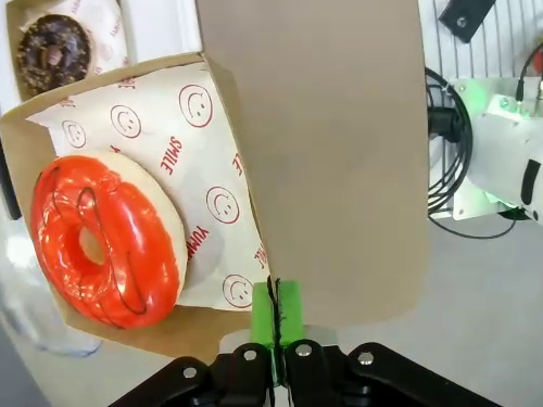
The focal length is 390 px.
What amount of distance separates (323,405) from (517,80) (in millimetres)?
662

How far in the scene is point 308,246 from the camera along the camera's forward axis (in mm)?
498

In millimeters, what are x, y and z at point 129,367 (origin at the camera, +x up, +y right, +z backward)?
(-836, -702, -1783)

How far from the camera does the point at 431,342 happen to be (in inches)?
52.65

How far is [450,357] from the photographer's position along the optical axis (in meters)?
1.394

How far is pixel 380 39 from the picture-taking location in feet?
1.317

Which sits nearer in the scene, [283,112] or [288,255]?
[283,112]

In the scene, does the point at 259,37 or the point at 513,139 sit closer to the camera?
the point at 259,37

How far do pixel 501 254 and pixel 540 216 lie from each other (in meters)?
0.873

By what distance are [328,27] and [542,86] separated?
0.380 metres

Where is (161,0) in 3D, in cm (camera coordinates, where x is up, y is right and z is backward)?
(21.5, -11.4, -36.7)

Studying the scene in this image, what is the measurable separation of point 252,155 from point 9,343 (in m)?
2.072

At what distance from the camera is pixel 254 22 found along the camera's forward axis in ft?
1.280

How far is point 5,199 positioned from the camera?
0.810 feet

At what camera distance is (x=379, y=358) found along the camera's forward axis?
0.338 feet

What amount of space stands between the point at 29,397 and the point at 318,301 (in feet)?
7.644

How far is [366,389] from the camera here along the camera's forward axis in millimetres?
99

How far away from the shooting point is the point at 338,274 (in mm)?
516

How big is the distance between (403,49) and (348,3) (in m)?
0.081

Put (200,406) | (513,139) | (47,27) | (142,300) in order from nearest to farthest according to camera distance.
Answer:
(200,406), (142,300), (47,27), (513,139)

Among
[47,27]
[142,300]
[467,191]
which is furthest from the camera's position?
[467,191]

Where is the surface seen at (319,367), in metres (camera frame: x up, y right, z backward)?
(-0.044, 0.013, -0.099)

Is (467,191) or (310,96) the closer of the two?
(310,96)
